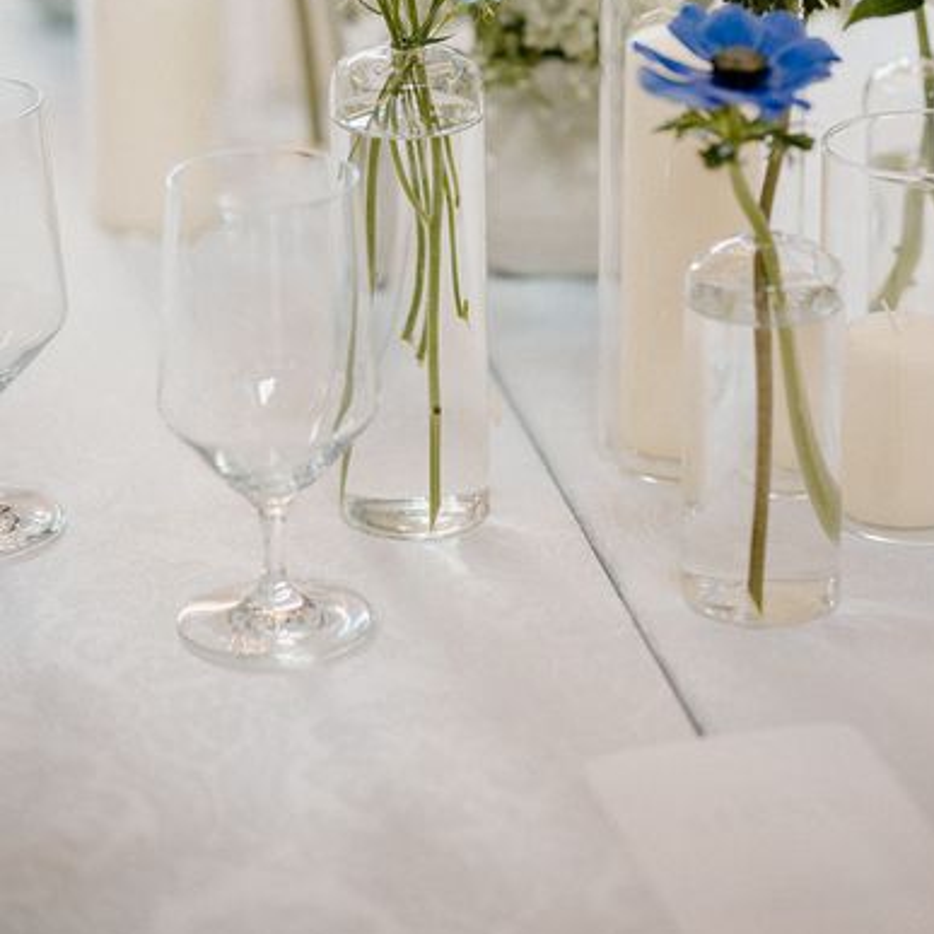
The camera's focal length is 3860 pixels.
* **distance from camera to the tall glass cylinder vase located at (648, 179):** 140cm.
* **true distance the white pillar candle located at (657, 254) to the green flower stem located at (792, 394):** 14cm.
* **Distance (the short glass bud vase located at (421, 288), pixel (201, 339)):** 13cm.
